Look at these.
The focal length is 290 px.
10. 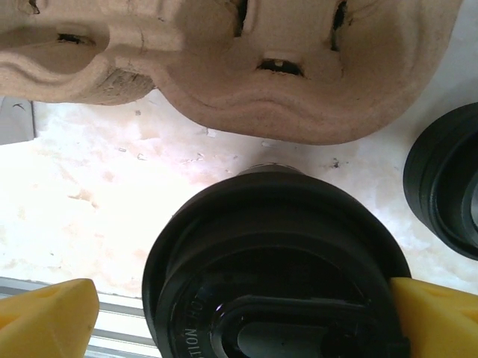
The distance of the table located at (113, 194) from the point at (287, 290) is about 179 mm.
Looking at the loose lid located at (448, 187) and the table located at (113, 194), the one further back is the table.
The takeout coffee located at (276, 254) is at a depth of 85 mm.
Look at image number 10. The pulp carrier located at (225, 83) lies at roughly 123 mm from the camera.
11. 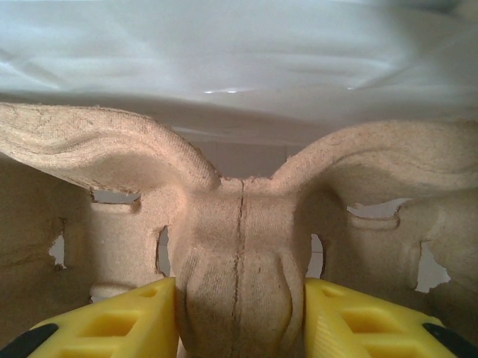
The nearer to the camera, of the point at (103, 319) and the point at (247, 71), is the point at (103, 319).
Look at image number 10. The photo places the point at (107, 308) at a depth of 254 mm.
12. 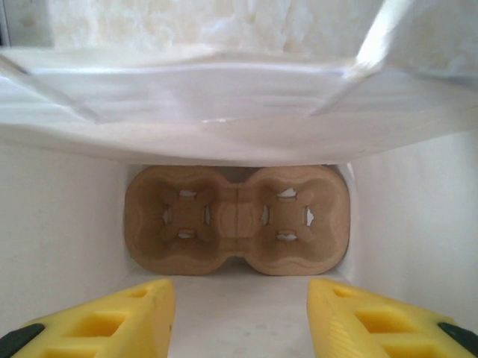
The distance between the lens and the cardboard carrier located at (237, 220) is 286 mm.
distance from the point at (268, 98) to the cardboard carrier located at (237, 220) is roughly 213 mm
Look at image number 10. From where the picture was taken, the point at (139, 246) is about 233 mm away.
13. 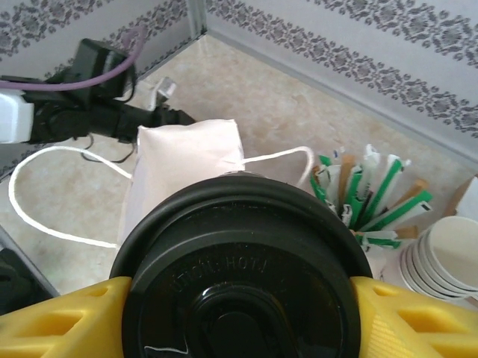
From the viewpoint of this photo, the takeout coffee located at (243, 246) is 76 mm away.
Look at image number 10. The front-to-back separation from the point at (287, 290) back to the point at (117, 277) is 157 mm.
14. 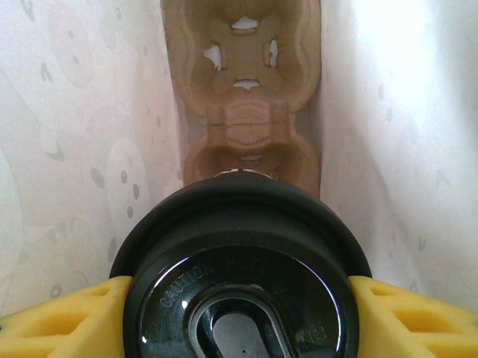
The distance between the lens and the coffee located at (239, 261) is 75 mm.
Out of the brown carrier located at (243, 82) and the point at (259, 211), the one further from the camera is the brown carrier located at (243, 82).
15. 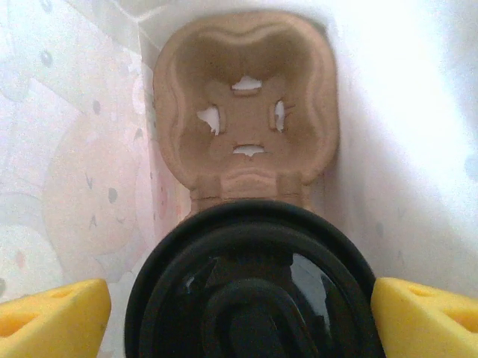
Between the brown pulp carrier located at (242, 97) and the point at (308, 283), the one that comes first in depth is the point at (308, 283).
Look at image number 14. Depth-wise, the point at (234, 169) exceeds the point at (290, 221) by 191 mm.
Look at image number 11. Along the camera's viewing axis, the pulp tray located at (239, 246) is 80 mm out.
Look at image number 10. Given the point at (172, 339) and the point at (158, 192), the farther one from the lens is the point at (158, 192).
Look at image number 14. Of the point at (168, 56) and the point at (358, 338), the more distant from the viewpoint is the point at (168, 56).
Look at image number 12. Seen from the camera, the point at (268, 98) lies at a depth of 82 mm.
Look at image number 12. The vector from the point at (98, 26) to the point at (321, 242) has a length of 340 mm.
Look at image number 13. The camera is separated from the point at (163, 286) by 79 mm.
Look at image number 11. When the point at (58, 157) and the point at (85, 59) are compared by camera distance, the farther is the point at (85, 59).
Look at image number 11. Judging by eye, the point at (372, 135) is 77 mm from the camera.
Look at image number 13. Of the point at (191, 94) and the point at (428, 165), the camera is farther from the point at (191, 94).
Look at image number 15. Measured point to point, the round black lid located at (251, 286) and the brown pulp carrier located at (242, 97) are 152 mm apart.
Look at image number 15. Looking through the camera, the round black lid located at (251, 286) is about 90 mm away.
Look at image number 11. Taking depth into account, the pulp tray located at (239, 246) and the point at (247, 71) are 247 mm apart.
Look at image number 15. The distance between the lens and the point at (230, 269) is 97 mm.
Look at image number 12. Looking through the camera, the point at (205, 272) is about 279 mm away.
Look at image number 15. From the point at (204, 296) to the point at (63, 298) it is 40 mm.
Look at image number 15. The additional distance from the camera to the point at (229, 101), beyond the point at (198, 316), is 117 mm.
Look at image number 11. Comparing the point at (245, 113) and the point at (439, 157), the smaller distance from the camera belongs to the point at (439, 157).
